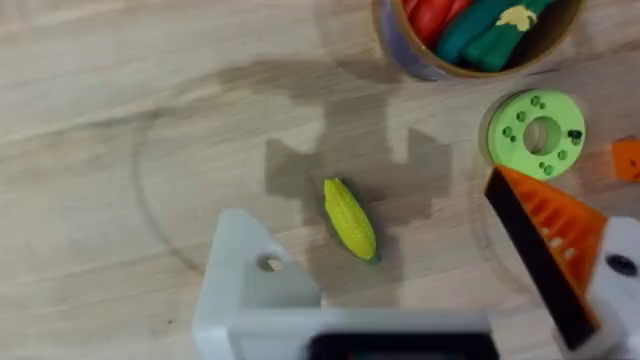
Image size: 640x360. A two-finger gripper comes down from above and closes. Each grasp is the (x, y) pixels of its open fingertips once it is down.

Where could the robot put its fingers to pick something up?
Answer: [[324, 230], [370, 205]]

